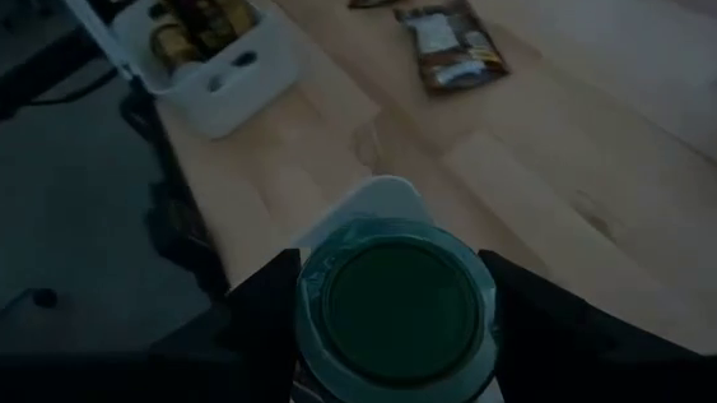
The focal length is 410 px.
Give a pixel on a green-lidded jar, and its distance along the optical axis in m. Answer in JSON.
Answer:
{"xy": [396, 305], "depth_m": 0.087}

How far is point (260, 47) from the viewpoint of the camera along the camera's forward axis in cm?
38.7

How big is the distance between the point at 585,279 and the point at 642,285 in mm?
32

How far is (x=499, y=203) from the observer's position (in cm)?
31.0

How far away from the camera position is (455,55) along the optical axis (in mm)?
376

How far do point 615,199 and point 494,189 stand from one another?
80mm

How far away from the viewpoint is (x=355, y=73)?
42.5 centimetres

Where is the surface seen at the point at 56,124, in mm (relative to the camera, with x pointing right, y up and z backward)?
(-1603, 409, -2161)

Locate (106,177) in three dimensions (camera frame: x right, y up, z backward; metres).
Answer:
(-1.121, 0.105, -1.820)

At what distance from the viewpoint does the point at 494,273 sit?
90mm

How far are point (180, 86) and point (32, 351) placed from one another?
162.2 centimetres

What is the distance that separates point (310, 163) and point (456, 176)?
13.4cm

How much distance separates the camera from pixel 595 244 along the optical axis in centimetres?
27.6

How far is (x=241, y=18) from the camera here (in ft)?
1.44

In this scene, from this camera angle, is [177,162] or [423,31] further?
[177,162]

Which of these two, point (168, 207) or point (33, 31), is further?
point (33, 31)

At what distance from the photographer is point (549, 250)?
0.929 feet

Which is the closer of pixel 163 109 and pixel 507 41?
pixel 507 41
